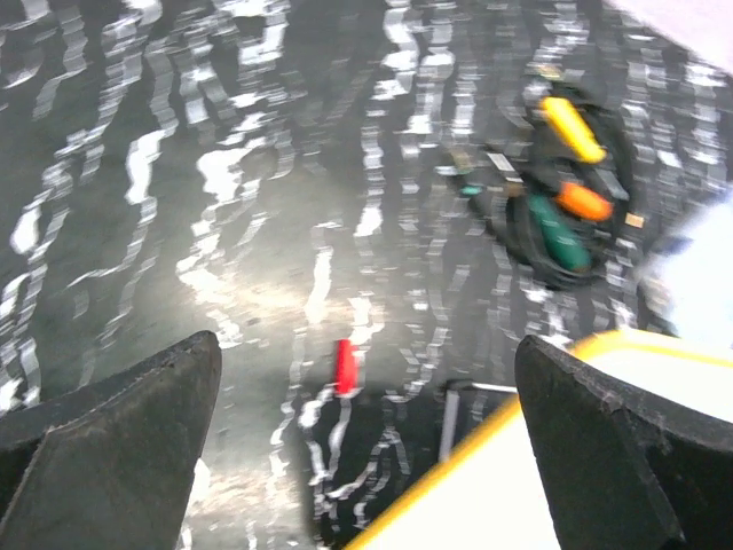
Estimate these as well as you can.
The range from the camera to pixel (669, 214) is 59.0 centimeters.
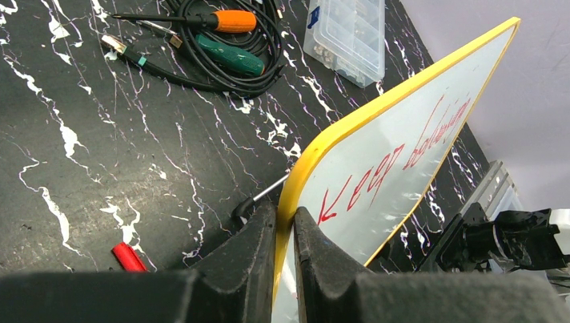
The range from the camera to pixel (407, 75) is 67.5 centimeters.
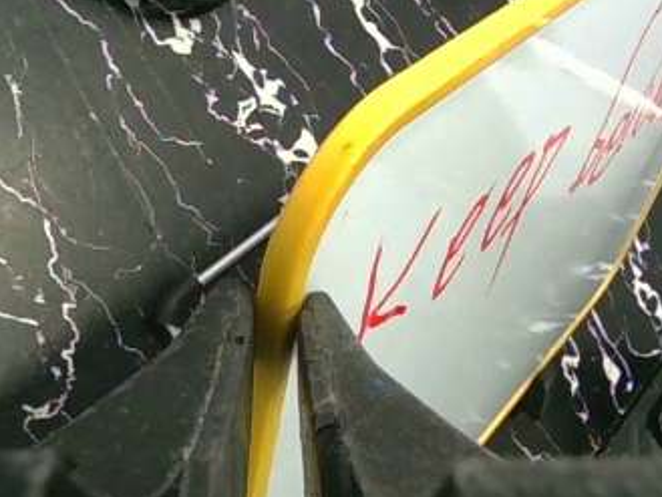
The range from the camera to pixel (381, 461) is 7.7 centimeters.
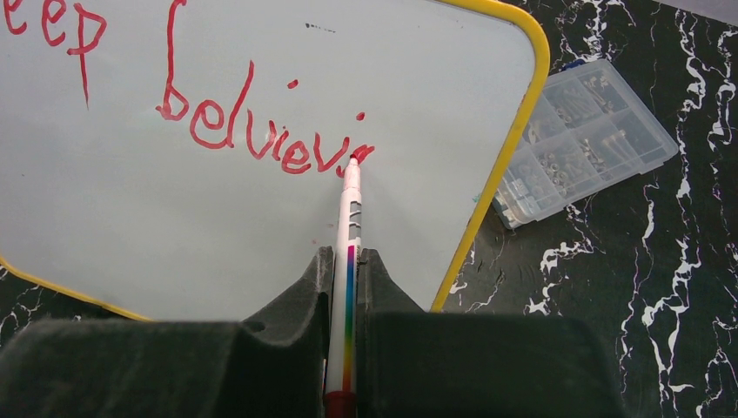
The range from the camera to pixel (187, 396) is 3.0 centimeters.
